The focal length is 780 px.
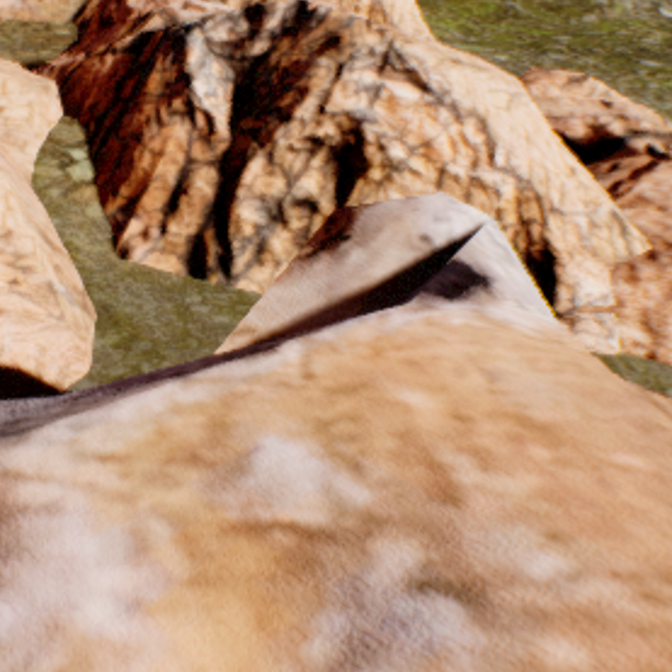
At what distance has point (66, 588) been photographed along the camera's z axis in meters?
2.97

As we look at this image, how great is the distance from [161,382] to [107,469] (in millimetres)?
866

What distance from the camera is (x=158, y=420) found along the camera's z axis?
4045 millimetres

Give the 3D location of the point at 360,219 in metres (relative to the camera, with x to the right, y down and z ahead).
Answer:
(0.20, -1.24, 8.29)

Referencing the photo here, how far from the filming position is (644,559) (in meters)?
3.84

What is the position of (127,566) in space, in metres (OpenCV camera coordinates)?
(-0.86, 0.92, 3.14)

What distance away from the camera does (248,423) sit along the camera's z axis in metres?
4.19

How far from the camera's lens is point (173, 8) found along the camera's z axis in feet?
75.6

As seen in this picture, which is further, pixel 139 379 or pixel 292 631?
pixel 139 379

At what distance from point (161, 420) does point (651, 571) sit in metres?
2.26

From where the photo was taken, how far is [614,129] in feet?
82.9

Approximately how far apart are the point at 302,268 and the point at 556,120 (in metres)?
20.9

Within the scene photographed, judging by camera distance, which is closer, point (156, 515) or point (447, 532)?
point (156, 515)

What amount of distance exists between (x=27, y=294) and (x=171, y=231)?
5.13 m

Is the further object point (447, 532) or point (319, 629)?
point (447, 532)

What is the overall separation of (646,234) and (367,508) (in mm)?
18883

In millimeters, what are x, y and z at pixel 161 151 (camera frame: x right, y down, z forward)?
(-4459, -4700, 18958)

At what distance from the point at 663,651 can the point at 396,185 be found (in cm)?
1578

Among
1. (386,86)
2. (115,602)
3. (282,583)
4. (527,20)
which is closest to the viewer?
(115,602)

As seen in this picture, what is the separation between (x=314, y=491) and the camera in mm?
3804

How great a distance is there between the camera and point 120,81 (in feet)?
69.5

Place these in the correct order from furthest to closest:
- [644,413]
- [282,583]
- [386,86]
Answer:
1. [386,86]
2. [644,413]
3. [282,583]

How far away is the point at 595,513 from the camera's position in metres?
4.07
